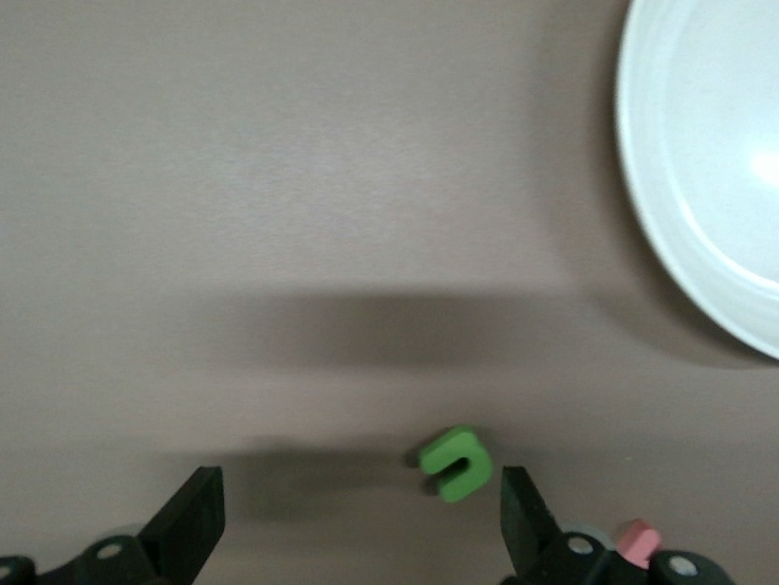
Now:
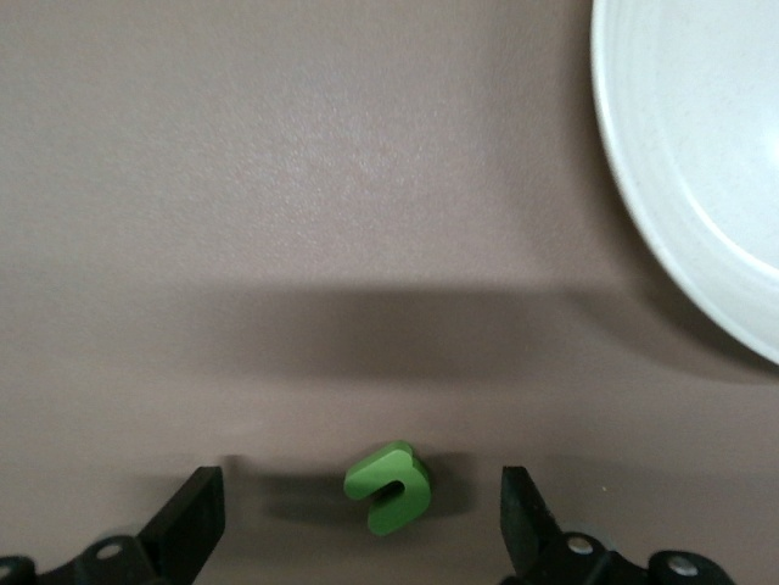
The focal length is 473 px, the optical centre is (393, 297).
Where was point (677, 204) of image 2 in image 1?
[683, 227]
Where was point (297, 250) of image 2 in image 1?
[377, 272]
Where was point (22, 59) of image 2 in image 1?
[154, 124]
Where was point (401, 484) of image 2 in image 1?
[466, 460]
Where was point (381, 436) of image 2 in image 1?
[448, 422]
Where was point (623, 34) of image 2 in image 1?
[639, 99]
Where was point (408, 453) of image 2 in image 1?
[473, 435]
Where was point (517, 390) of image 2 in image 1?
[557, 380]
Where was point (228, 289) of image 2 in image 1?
[321, 305]
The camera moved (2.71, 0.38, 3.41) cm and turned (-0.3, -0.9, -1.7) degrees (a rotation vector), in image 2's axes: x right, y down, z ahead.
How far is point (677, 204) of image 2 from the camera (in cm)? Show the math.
Same point in image 1: (683, 227)
Lens distortion: small
Corrected for the turn = (683, 227) rotated by (0.3, 0.9, 1.7) degrees = (696, 233)
Disparity in y = 233 - 204 = 29 px
Pixels from centre = 233 - 297 = -64 px
Depth = (focal length × move down - pixels from centre × move ahead) / disparity = (473 × 0.38 - (-64) × 3.41) / 29 = (179.74 - (-218.24)) / 29 = 397.98 / 29 = 13.7 cm
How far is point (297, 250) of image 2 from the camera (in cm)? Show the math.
Same point in image 1: (377, 272)
Lens distortion: small
Corrected for the turn = (377, 272) rotated by (0.3, 0.9, 1.7) degrees = (385, 269)
Disparity in x = 385 - 297 = 88 px
Pixels from centre = 385 - 393 = -8 px
Depth = (focal length × move right - pixels from centre × move ahead) / disparity = (473 × 2.71 - (-8) × 3.41) / 88 = (1281.83 - (-27.28)) / 88 = 1309.11 / 88 = 14.9 cm
